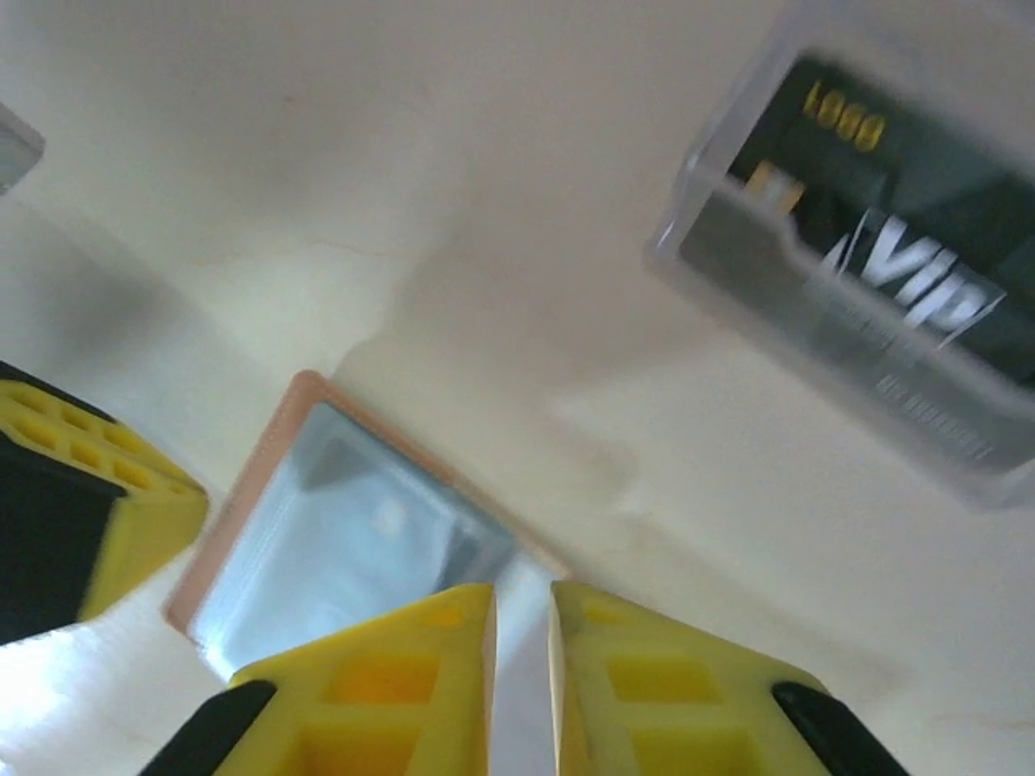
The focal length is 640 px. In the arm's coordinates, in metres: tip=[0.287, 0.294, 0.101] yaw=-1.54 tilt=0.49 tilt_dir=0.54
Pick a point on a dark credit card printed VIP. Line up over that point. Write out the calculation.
Dark credit card printed VIP: at (882, 267)
Spot straight below the gripper: (600, 496)
Error right in the image: about 0.062 m
Error up in the image: about 0.058 m
Image right, in the arm's axes = (cos(yaw), sin(yaw)) = (cos(-1.54), sin(-1.54)) = (0.031, -1.000)
Image up, in the arm's axes = (-sin(yaw), cos(yaw)) = (1.000, 0.031)
Move = error right * image right + error up * image up = 0.062 * (0.031, -1.000) + 0.058 * (1.000, 0.031) = (0.060, -0.060) m
Goal = tip + move = (0.287, 0.294) + (0.060, -0.060) = (0.347, 0.234) m
Length of the move = sqrt(0.060^2 + (-0.060)^2) = 0.085 m
Lined up before moving (within 0.02 m)? 0.085 >= 0.02, so no
